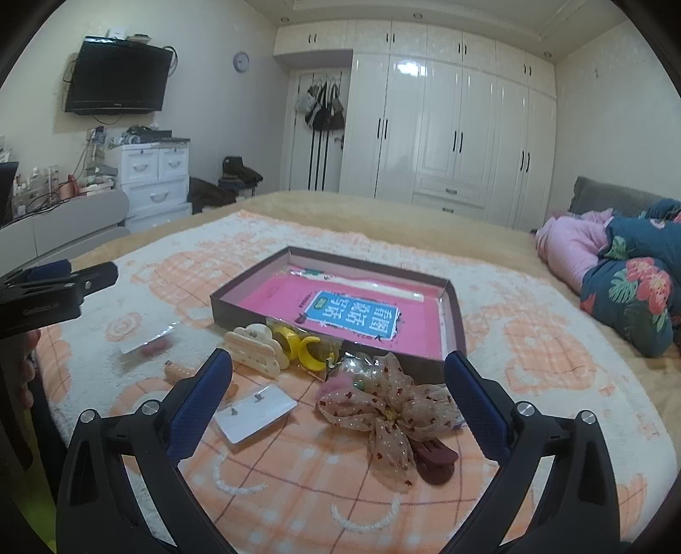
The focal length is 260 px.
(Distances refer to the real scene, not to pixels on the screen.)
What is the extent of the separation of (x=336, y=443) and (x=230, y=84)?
2819 millimetres

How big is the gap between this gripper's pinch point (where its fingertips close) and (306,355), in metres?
0.13

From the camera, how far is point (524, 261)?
31.45 inches

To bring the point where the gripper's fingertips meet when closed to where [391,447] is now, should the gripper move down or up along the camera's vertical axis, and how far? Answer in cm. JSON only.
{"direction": "down", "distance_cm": 8.4}

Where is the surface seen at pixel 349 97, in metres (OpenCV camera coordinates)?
(0.119, -1.949, 2.303)

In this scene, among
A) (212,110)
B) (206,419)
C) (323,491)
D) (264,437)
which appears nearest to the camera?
(206,419)

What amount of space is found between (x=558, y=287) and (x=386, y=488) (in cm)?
77.7

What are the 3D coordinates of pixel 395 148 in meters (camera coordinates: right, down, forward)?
(0.589, -1.358, 2.411)

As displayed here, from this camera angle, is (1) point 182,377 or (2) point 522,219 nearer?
(1) point 182,377

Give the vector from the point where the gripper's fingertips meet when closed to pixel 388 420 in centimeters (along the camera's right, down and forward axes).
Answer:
(3.9, 7.5, 5.6)

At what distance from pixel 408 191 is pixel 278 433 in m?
2.70

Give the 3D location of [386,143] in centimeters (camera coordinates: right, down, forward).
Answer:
(50.3, -141.7, 241.6)

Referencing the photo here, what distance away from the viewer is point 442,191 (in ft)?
8.02

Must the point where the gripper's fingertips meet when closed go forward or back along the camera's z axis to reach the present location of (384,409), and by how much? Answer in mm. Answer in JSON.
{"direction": "forward", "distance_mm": 59}

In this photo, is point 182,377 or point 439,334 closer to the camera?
point 182,377

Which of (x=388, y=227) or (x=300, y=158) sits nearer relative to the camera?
(x=388, y=227)

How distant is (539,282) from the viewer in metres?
0.59

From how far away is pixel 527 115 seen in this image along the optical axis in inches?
71.03

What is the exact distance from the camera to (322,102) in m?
2.78

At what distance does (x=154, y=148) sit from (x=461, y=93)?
9.036ft

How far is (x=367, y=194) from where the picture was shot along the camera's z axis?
267.0cm

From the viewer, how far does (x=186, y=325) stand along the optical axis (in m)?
0.29

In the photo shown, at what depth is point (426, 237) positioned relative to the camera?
2.800 feet

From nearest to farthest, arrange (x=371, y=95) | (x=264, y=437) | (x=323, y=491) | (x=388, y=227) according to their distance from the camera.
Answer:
(x=323, y=491), (x=264, y=437), (x=388, y=227), (x=371, y=95)

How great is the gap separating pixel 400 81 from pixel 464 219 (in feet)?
5.95

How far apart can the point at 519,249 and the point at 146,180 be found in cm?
199.1

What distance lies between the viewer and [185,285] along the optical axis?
0.37 meters
